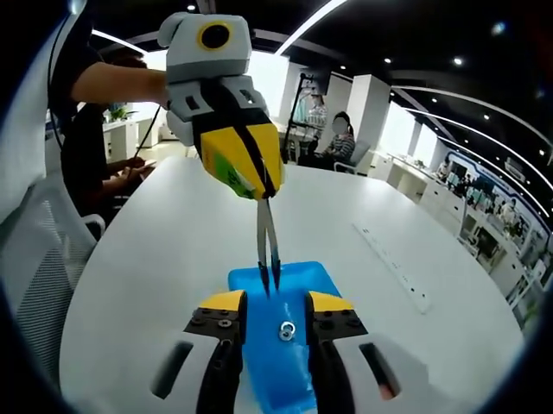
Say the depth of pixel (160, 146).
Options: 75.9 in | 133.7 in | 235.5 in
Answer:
133.7 in
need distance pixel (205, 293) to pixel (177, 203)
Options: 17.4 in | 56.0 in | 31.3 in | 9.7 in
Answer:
9.7 in
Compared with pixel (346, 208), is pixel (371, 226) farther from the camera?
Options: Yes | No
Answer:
No
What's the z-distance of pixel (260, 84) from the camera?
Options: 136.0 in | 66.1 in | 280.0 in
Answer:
136.0 in
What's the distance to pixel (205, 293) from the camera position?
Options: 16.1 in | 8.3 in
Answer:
8.3 in
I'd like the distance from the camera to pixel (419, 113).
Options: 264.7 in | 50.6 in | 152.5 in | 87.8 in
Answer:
152.5 in
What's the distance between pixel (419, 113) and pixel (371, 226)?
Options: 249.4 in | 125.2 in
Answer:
249.4 in
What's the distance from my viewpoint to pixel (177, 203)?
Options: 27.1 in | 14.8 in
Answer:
14.8 in
